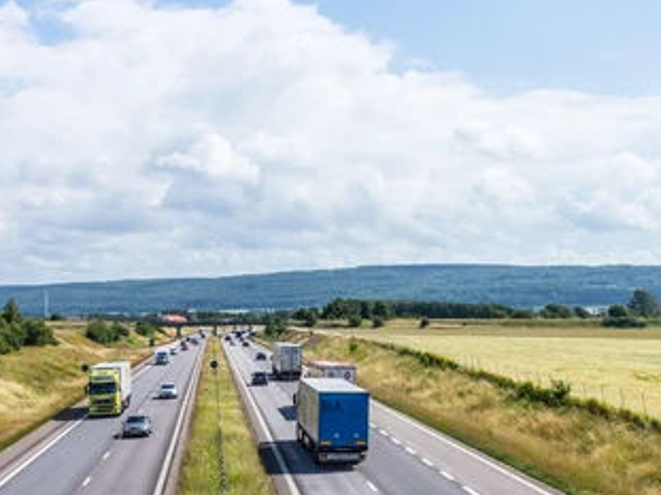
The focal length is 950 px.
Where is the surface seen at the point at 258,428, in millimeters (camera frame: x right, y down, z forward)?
(-4222, 10753, 56025)

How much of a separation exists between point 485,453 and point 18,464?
71.1ft

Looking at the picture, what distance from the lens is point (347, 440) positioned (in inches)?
1604

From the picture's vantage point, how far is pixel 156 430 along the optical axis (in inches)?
2217

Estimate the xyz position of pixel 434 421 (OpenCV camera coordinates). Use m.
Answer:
(6.30, 10.53, 56.29)

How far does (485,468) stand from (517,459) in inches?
76.0

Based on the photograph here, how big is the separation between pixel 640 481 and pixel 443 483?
7.75 m

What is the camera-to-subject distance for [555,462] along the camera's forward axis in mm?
39927

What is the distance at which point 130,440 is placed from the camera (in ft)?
169

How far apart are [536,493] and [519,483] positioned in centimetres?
227

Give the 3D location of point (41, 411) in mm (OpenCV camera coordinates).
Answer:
(-21269, 12232, 71274)

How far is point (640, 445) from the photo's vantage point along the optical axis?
40084mm

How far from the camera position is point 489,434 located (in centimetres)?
4900

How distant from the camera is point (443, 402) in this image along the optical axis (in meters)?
66.6

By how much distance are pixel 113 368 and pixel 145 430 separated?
14470 millimetres

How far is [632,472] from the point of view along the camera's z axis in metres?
36.9

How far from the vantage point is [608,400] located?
56.1 metres
